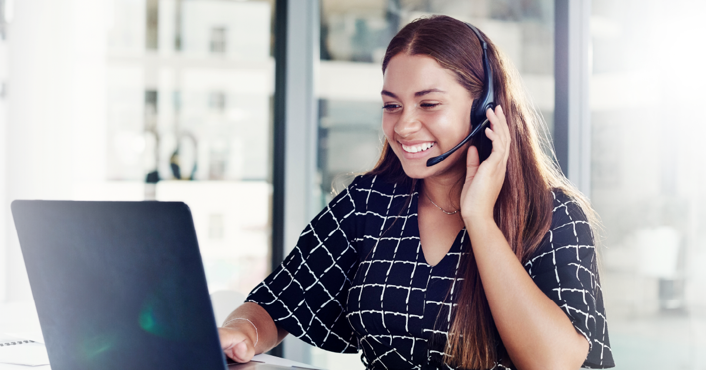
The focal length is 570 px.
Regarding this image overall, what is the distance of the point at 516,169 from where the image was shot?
1149 millimetres

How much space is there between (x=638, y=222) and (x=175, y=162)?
6.62ft

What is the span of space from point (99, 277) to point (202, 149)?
2100 mm

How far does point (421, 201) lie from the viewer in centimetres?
132

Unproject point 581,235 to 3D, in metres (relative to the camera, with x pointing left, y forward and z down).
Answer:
(-0.42, 1.05, 0.09)

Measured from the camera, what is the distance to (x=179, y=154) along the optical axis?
2734 millimetres

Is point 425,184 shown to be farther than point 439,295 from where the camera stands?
Yes

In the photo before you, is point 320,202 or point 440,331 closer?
point 440,331

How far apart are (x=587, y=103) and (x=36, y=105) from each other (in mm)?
2292

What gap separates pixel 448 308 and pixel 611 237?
779 millimetres

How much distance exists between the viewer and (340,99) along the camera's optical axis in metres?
2.54

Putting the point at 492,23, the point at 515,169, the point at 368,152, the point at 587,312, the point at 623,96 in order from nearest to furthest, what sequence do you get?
the point at 587,312 → the point at 515,169 → the point at 623,96 → the point at 492,23 → the point at 368,152

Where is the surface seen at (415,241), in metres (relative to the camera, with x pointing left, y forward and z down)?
(-0.13, 1.21, 0.12)

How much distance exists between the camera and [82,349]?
746mm

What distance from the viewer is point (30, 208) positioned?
74 centimetres

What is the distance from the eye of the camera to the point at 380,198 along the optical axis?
4.43ft

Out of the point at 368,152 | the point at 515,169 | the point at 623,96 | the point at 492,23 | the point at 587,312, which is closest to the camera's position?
the point at 587,312

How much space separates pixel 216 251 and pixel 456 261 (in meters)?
1.82

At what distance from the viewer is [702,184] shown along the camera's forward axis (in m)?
1.47

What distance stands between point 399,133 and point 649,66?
0.81 meters

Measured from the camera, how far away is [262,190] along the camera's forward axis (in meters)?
2.74

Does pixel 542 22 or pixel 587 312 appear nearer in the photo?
pixel 587 312

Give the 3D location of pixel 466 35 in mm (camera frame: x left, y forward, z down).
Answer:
(-236, 1183, -310)
